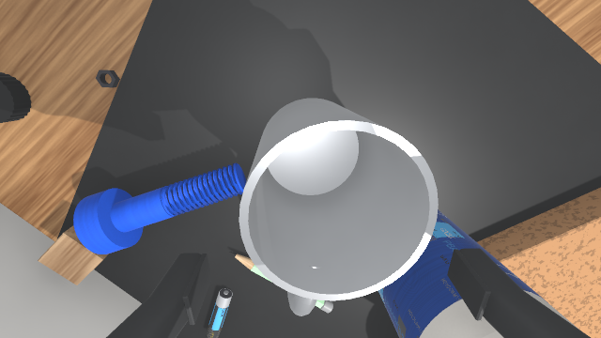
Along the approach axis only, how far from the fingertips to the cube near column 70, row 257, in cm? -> 5
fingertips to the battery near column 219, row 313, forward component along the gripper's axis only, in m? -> 0.07
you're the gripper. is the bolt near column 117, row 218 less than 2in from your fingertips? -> no
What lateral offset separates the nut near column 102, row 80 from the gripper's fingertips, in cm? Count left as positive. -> +13
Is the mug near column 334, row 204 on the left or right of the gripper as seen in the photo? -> right
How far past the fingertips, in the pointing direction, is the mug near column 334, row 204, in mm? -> 66
